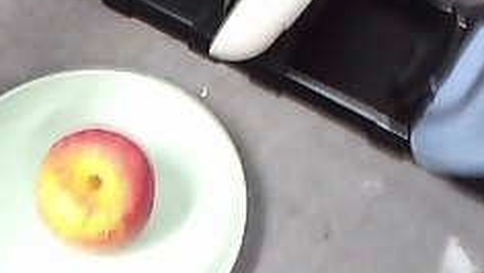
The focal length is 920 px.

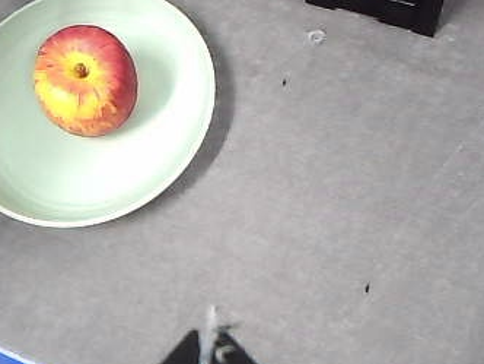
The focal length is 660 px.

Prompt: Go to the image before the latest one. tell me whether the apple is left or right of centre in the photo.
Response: Left

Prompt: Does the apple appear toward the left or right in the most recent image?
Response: Left

